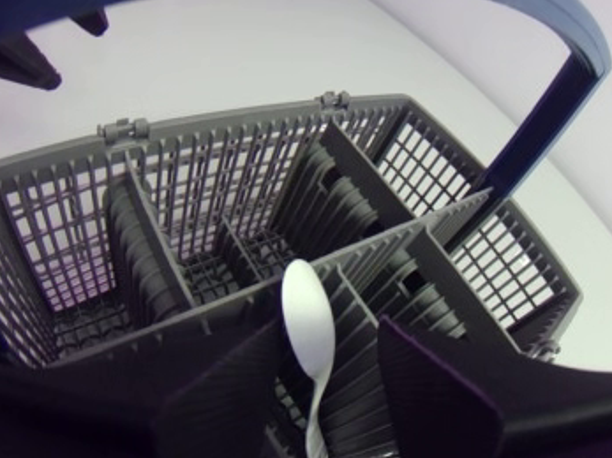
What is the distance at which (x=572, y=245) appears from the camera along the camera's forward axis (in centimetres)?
40.8

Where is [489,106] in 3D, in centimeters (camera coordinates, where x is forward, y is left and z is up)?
(57.0, -28.9, 19.6)

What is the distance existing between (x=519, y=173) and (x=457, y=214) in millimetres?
38

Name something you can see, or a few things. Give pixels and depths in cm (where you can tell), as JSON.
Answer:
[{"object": "basket", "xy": [230, 138], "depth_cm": 17.8}, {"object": "white spoon", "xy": [302, 317]}, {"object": "divider", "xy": [136, 252]}]

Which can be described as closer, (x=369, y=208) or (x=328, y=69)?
(x=369, y=208)

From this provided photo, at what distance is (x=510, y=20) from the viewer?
1.709 ft

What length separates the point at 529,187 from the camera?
1.482 ft

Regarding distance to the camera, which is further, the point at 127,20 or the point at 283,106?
the point at 127,20

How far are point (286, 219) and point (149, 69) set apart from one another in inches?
9.43

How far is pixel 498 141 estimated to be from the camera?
1.632 feet

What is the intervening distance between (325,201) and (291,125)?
4.1 cm

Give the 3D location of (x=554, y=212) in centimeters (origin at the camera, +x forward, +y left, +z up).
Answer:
(44.1, -31.5, 2.1)

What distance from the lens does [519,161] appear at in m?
0.171

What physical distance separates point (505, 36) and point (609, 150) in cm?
24.8

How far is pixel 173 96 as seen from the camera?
334 millimetres

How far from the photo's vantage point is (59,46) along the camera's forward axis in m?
0.329

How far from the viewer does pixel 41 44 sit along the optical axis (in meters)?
0.324

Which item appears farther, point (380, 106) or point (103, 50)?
point (103, 50)
